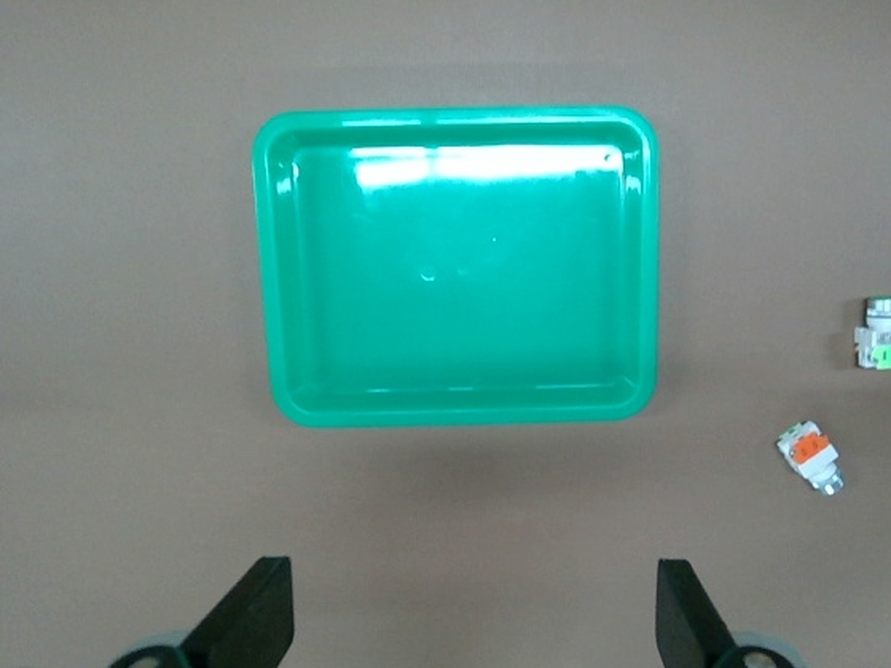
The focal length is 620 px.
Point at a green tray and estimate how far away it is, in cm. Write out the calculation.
Pixel: (273, 268)
Edge pixels: (262, 270), (659, 262)
Apparent size = sqrt((659 - 262)^2 + (270 - 262)^2) = 397 px
True size ≈ 33.1 cm
Depth = focal length * true size / apparent size = 620 * 33.1 / 397 = 51.7 cm
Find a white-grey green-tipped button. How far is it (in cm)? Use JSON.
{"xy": [885, 337], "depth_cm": 53.7}
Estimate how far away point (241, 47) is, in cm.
51.1
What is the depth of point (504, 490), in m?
0.576
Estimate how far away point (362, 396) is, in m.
0.553
